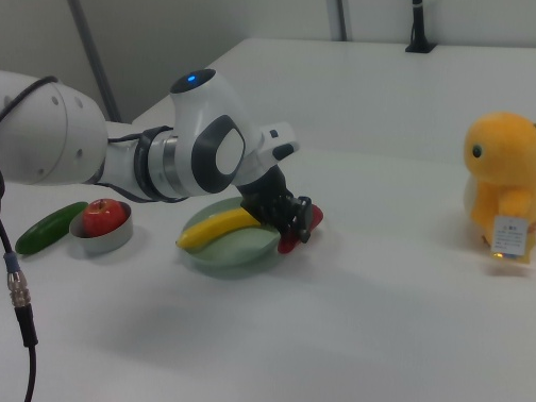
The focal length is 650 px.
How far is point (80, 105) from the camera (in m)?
0.659
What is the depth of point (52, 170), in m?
0.646
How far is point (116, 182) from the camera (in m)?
0.871
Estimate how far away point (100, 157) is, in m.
0.685
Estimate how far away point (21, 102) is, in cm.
60.1
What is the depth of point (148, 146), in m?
0.878
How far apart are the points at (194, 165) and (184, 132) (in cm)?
5.0
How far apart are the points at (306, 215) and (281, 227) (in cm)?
8.7
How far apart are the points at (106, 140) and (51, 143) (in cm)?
7.2
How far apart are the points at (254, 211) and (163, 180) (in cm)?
25.9
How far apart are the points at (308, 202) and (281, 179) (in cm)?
5.9
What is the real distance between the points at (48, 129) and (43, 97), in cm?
3.2
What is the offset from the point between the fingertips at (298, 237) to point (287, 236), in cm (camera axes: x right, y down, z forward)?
-1.9, -0.1, 0.5
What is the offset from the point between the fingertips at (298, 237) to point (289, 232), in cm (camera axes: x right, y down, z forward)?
-1.5, -0.9, 1.0
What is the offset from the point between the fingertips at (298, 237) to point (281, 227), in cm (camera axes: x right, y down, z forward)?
-2.9, -1.9, -1.1
